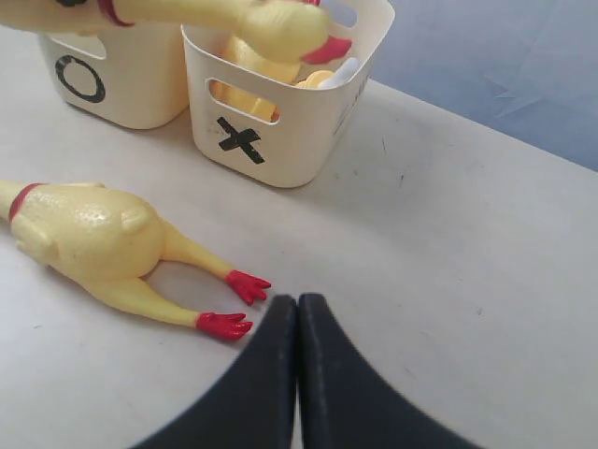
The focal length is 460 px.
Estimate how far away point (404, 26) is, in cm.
77.5
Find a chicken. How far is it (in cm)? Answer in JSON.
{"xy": [98, 234], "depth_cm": 36.6}
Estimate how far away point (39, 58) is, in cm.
61.0
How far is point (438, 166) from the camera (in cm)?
59.5
